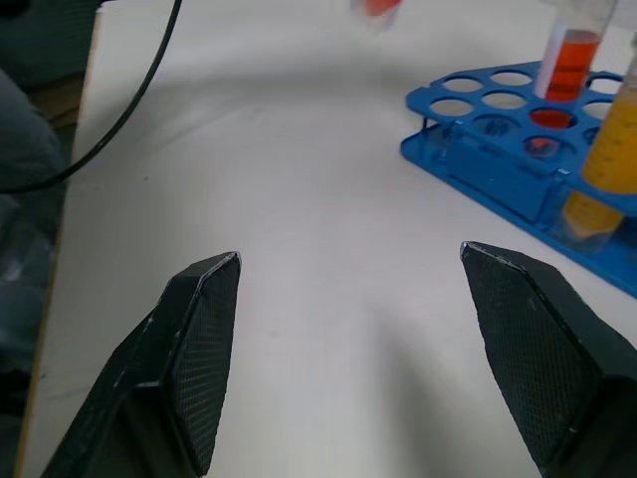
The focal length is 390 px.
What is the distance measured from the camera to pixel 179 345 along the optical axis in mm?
62

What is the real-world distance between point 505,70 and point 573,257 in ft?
0.53

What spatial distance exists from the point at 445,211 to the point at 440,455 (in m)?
0.15

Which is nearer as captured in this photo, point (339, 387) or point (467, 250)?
point (467, 250)

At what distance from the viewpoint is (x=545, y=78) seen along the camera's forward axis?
0.26 m

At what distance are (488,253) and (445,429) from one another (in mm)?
106

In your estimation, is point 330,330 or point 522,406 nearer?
point 522,406

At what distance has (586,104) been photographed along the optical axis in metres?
0.26

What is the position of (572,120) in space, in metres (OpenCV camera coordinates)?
(0.165, -0.074, 0.250)

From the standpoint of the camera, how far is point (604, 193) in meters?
0.20

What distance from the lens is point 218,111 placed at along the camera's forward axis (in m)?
0.37

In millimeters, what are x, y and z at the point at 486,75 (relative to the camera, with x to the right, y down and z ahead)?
(129, -121, 294)

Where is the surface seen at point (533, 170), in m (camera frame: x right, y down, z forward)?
(0.124, -0.038, 0.222)

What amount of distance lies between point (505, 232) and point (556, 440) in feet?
0.64

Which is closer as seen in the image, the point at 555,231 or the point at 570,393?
the point at 570,393

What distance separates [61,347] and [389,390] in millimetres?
171

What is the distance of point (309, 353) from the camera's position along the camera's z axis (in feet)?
0.63

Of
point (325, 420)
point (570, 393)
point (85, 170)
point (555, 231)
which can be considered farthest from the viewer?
point (85, 170)

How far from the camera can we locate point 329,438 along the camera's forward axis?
0.535 ft

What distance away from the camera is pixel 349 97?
0.37 meters

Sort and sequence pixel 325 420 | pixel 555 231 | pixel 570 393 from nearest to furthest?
pixel 570 393
pixel 325 420
pixel 555 231

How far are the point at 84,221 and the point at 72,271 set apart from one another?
1.78 inches

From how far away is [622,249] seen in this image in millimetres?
215
